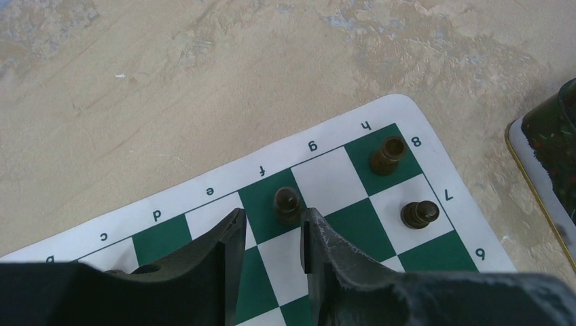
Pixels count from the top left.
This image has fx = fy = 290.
<question>The spot at <418, 108> is how far from the camera?</question>
<answer>about 19.2 cm</answer>
<question>Measure how far the spot at <288, 302> and the spot at <418, 108> are from each other.</question>
<answer>about 14.6 cm</answer>
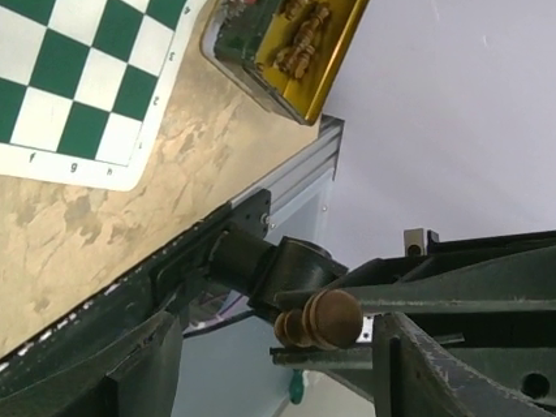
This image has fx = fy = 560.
<question>The spot at <271, 248> is how far from the camera?</question>
<answer>about 58.4 cm</answer>
<question>Measure how far the spot at <225, 48> and the spot at <371, 173> are from each other.</question>
<answer>about 39.8 cm</answer>
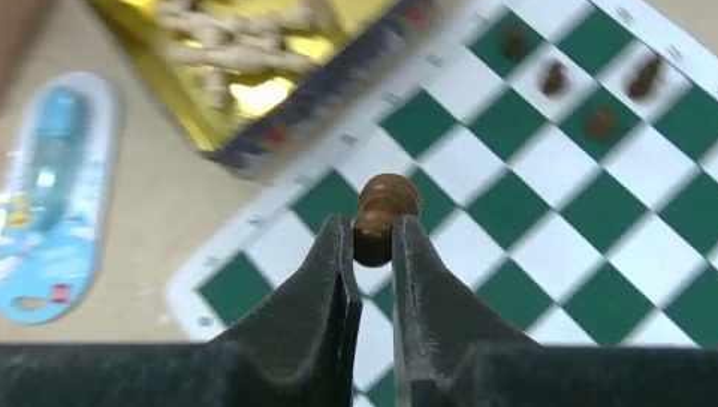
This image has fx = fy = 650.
<question>The spot at <220, 117> is how far from the camera?</question>
<answer>about 41.5 cm</answer>
<question>Measure how far the spot at <328, 261> and the spot at <147, 207> are from each other.</question>
<answer>about 33.3 cm</answer>
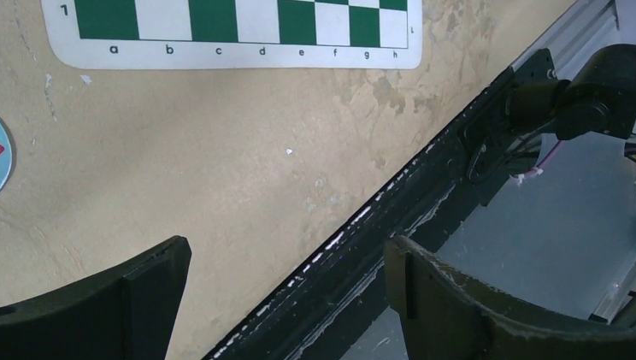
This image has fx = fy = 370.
<question>The spot at <536, 174> is how far from the camera?</question>
<answer>about 53.0 cm</answer>
<question>Measure how far the spot at <3, 276> and the spot at <536, 174> are from each other.</question>
<answer>about 60.3 cm</answer>
